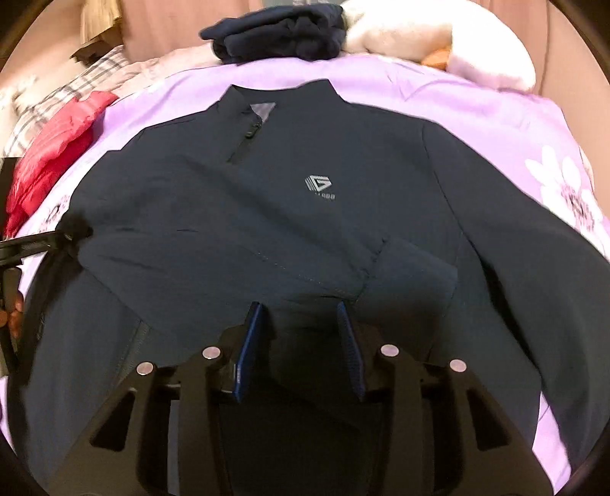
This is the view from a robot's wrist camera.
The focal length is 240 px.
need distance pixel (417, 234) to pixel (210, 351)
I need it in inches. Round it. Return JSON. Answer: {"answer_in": 5}
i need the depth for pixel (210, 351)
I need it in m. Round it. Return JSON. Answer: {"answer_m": 0.07}
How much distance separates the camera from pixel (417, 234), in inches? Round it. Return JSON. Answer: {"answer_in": 5}
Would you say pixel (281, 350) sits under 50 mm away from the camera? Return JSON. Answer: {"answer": false}
